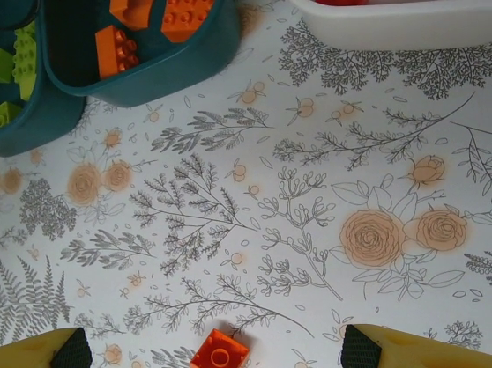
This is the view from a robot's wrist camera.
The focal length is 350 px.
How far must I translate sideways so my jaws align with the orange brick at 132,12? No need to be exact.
7cm to the left
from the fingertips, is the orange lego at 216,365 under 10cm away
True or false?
False
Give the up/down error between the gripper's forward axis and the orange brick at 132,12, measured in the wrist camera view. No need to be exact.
10cm up
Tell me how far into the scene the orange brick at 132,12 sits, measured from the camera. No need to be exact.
31cm
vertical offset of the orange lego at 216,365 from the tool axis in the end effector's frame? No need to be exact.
13cm down
